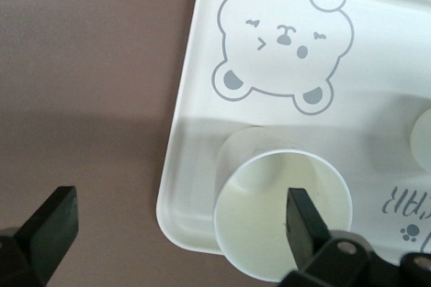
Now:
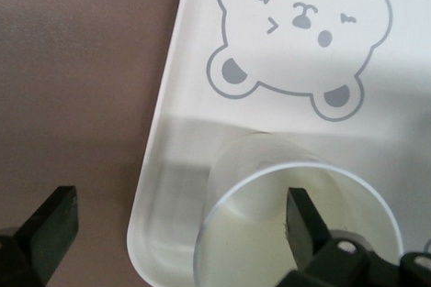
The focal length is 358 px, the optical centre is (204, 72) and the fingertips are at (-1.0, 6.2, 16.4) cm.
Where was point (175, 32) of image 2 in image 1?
[188, 53]
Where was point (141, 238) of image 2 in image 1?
[166, 210]
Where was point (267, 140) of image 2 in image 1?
[260, 132]
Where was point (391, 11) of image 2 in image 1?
[352, 28]
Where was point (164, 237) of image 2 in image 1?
[183, 208]
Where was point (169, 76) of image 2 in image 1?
[184, 87]
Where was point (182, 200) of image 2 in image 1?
[197, 179]
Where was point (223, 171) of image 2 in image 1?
[228, 158]
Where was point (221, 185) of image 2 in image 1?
[226, 169]
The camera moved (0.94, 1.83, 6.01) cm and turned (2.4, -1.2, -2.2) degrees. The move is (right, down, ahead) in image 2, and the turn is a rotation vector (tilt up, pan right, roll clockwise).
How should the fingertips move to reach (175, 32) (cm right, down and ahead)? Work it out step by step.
Same point in image 1: (188, 53)
Lens distortion: small
Without the rotation = (188, 53) rotated by (-2.4, 1.2, 2.2) degrees = (196, 68)
Shift in y = 68 − 32 = 36 px
Pixels from centre = 68 − 72 = -4 px
Depth = (focal length × move down − pixels from centre × move ahead) ÷ shift = (358 × 1.83 − (-4) × 6.01) ÷ 36 = (655.14 − (-24.04)) ÷ 36 = 679.18 ÷ 36 = 18.9 cm
Right of the camera = (x − centre x) × depth ÷ focal length = (175 − 204) × 18.9 ÷ 358 = -1.5 cm
Down from the camera = (y − centre y) × depth ÷ focal length = (32 − 72) × 18.9 ÷ 358 = -2.1 cm
Offset = (right, down, depth) − fingertips = (-1.5, -2.1, 18.9) − (-1.0, 6.2, 16.4) = (-0.5, -8.3, 2.5) cm
Between the fingers? no
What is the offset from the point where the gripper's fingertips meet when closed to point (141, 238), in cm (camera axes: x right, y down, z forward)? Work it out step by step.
Same point in image 1: (166, 210)
Lens distortion: small
Without the rotation = (166, 210) rotated by (-2.4, 1.2, 2.2) degrees = (167, 226)
Shift in x = 167 − 141 = 26 px
Pixels from centre = 167 − 204 = -37 px
Depth = (focal length × move right − pixels from centre × move ahead) ÷ shift = (358 × 0.94 − (-37) × 6.01) ÷ 26 = (336.52 − (-222.37)) ÷ 26 = 558.89 ÷ 26 = 21.5 cm
Right of the camera = (x − centre x) × depth ÷ focal length = (141 − 204) × 21.5 ÷ 358 = -3.8 cm
Down from the camera = (y − centre y) × depth ÷ focal length = (238 − 72) × 21.5 ÷ 358 = 10.0 cm
Offset = (right, down, depth) − fingertips = (-3.8, 10.0, 21.5) − (-1.0, 6.2, 16.4) = (-2.8, 3.8, 5.1) cm
Between the fingers? no
